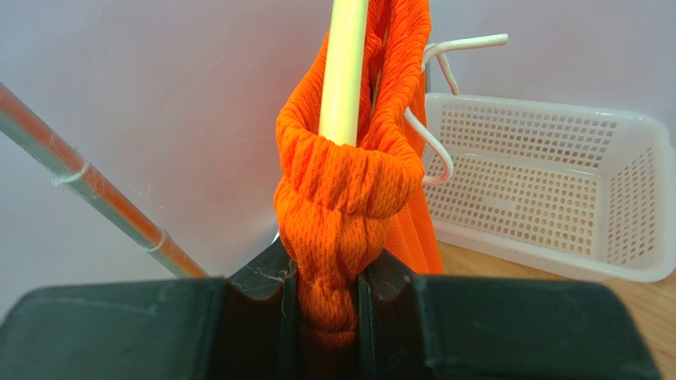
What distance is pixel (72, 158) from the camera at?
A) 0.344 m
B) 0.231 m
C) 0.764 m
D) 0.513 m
B
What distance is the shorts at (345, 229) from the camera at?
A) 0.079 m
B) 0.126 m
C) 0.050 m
A
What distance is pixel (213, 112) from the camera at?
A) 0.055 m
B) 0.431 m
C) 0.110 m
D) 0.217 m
B
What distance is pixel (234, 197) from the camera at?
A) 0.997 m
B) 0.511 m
B
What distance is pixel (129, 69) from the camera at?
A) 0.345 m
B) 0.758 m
A
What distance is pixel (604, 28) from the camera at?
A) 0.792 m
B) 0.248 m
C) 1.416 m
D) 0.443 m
D
